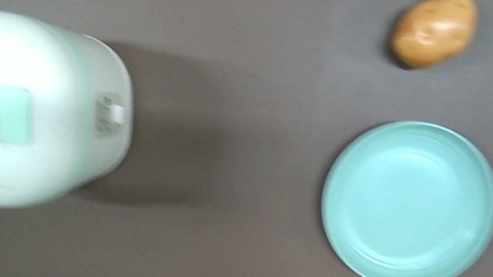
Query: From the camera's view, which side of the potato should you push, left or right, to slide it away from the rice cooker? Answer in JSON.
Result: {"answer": "left"}
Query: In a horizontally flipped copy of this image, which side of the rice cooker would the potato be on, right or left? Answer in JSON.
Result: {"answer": "left"}
